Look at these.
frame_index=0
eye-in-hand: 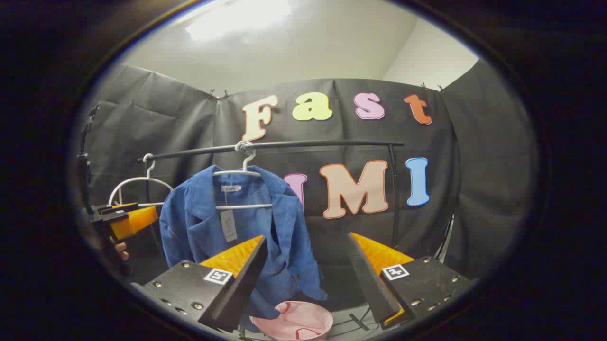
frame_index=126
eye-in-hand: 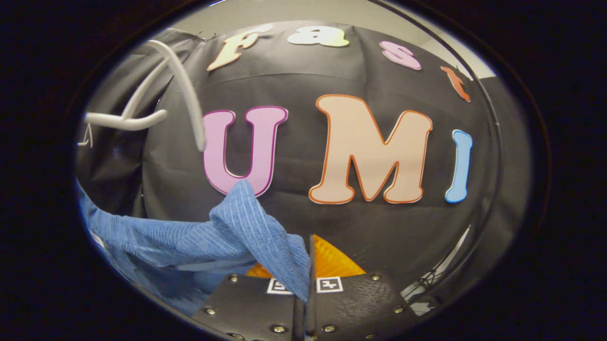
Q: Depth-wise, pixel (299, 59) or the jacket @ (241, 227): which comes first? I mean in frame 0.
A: the jacket @ (241, 227)
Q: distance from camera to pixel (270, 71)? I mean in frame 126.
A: 34.5cm
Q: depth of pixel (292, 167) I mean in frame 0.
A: 77.9cm
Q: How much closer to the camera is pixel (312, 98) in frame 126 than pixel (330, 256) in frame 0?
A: 37.8cm
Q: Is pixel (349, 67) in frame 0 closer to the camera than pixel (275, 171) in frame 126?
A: nope
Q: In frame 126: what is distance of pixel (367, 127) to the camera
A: 32.6cm
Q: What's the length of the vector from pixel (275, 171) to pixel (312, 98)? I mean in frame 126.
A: 22.9cm
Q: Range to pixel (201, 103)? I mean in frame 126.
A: 35.4cm
